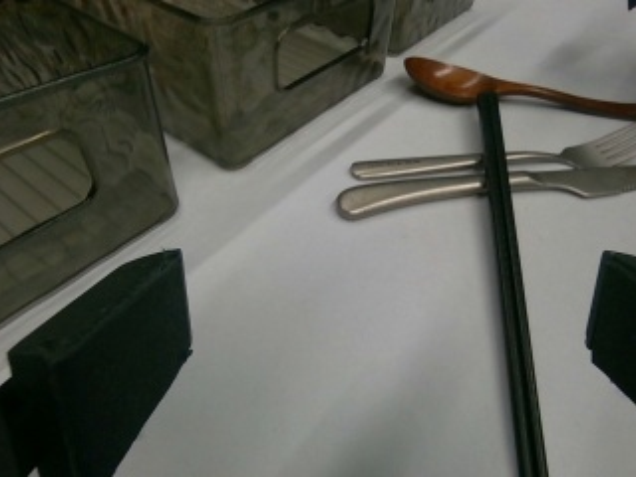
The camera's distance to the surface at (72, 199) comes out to 21.0 cm.
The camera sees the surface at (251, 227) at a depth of 20.5 cm.
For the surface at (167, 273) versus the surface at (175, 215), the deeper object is the surface at (175, 215).
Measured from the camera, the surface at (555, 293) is 18.6 cm away.
